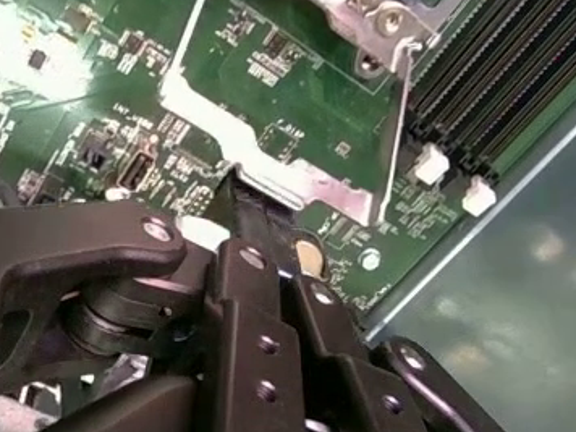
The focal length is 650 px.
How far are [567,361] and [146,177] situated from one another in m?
0.129

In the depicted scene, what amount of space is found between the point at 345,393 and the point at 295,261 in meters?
0.049

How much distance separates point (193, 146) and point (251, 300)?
3.94 inches

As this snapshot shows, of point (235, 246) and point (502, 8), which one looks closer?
point (235, 246)

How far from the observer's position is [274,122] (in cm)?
19.9

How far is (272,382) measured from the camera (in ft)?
0.278

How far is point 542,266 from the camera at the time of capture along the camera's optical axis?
0.195m

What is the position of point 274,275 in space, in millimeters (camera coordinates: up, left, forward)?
(-11, 3, 122)

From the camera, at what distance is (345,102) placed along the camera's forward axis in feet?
0.657

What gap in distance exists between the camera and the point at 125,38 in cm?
17.8

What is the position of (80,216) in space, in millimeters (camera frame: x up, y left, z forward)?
(0, 34, 103)

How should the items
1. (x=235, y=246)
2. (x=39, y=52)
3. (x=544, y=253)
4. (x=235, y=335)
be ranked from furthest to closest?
1. (x=544, y=253)
2. (x=39, y=52)
3. (x=235, y=246)
4. (x=235, y=335)

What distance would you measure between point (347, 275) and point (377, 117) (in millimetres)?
59

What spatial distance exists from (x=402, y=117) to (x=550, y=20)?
4.8cm

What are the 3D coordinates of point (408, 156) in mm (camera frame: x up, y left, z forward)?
(18, -36, 207)

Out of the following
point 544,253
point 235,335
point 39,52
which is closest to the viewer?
point 235,335

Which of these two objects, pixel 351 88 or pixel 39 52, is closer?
pixel 39 52

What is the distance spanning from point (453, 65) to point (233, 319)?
0.428 feet

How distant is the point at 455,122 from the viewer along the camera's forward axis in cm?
20.6

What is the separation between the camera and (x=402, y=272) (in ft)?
0.776

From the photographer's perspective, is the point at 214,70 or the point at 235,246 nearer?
the point at 235,246

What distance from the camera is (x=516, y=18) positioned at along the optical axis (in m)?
0.195

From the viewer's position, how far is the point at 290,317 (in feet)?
0.397
